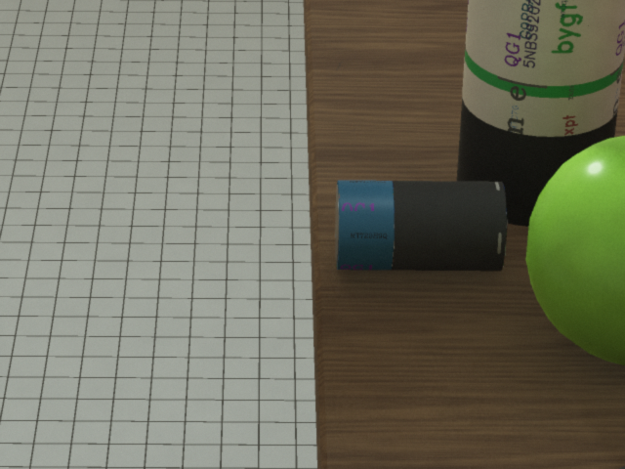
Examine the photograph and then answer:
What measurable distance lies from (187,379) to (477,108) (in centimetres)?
147.8

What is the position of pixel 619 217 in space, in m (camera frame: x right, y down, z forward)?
(0.101, -0.006, 0.693)

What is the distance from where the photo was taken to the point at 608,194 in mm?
698

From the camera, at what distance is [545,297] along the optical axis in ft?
2.356

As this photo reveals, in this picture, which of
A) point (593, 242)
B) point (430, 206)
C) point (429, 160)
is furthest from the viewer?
point (429, 160)

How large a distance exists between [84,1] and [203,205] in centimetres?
58.5

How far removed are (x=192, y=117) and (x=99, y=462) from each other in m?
0.719

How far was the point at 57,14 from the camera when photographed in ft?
9.784

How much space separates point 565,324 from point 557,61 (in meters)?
0.111

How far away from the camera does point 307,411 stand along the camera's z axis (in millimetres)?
2208

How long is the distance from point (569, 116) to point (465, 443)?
0.496ft

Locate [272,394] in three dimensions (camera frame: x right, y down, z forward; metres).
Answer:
(-0.042, 0.168, 2.233)

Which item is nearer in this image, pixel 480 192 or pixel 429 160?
pixel 480 192

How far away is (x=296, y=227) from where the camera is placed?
251.6 cm

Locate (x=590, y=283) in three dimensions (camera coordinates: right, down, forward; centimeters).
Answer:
(9.2, 1.6, 69.8)

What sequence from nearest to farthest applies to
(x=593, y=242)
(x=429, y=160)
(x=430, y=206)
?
1. (x=593, y=242)
2. (x=430, y=206)
3. (x=429, y=160)

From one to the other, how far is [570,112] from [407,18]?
7.53 inches

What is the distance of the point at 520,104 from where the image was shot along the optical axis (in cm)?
78.6

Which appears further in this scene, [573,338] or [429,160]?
[429,160]

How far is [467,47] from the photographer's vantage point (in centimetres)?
80.1

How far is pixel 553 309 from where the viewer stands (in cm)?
71.7

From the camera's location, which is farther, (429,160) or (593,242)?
(429,160)

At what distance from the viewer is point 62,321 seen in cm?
233.8
